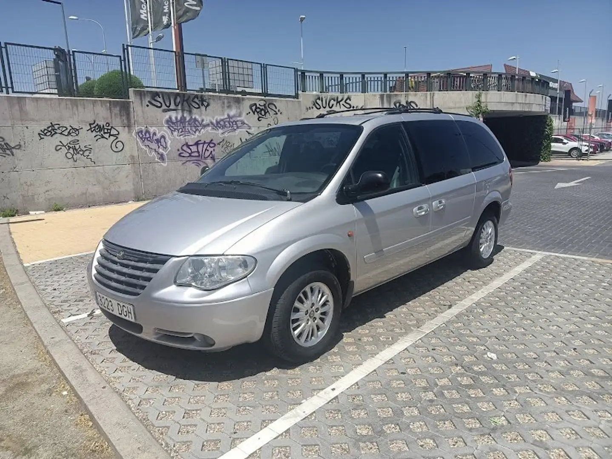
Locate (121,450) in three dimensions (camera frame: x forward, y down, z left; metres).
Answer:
(2.57, 1.23, 1.03)

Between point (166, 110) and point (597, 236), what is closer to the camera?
point (597, 236)

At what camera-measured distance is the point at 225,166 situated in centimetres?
466

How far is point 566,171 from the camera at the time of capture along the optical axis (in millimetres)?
21953

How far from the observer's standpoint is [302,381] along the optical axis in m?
3.28

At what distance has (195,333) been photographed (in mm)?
3057

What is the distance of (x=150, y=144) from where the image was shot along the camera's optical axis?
12.4 m

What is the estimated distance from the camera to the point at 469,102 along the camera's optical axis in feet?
69.3

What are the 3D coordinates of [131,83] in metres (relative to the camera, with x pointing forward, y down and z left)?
(12.10, -3.86, 4.59)

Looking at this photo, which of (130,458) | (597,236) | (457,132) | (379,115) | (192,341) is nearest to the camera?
(130,458)

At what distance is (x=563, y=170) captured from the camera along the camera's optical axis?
886 inches

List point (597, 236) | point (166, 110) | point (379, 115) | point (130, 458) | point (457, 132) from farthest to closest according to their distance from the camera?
1. point (166, 110)
2. point (597, 236)
3. point (457, 132)
4. point (379, 115)
5. point (130, 458)

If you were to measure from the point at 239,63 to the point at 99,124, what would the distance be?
495cm

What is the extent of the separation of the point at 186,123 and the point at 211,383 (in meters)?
11.0

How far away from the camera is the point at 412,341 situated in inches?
152

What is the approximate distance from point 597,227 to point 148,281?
8.18 meters

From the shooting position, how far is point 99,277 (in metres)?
3.53

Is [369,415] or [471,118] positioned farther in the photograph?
[471,118]

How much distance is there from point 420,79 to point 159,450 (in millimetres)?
20079

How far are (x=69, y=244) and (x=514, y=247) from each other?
7.12 metres

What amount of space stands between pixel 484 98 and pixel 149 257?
21.5 m

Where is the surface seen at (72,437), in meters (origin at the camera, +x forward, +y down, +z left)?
(2.83, 1.28, 1.43)
